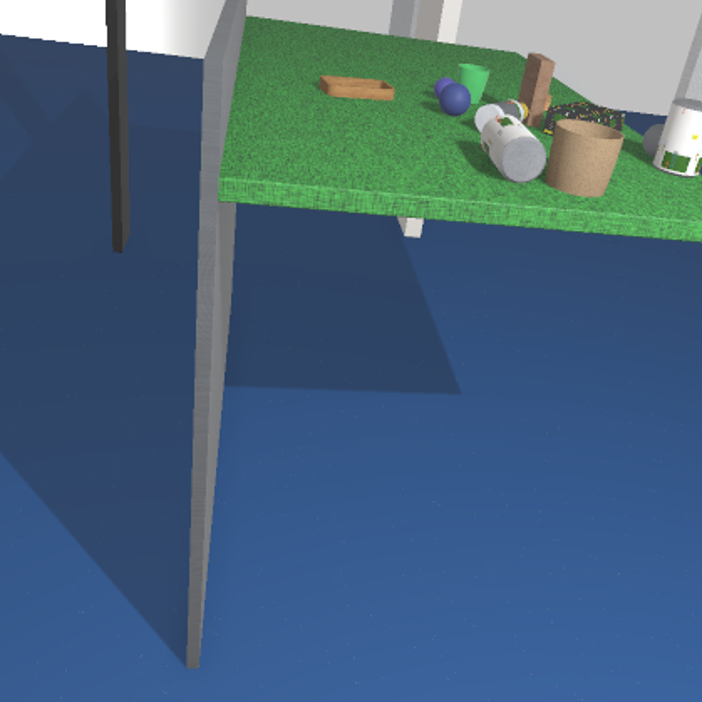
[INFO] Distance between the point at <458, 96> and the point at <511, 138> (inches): 12.3 inches
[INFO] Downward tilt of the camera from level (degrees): 32 degrees
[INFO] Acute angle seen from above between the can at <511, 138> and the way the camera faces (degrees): 8 degrees
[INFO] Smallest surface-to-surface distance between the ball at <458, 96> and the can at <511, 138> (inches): 7.8 inches
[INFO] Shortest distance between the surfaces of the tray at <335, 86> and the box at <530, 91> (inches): 9.1 inches
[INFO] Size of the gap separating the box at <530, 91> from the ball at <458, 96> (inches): 4.3 inches
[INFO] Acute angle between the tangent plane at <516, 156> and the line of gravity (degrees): 0 degrees
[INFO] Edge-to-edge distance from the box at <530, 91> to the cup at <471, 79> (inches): 2.9 inches
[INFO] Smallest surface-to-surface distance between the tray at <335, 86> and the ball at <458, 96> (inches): 3.5 inches
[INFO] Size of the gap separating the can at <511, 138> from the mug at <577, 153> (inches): 0.4 inches
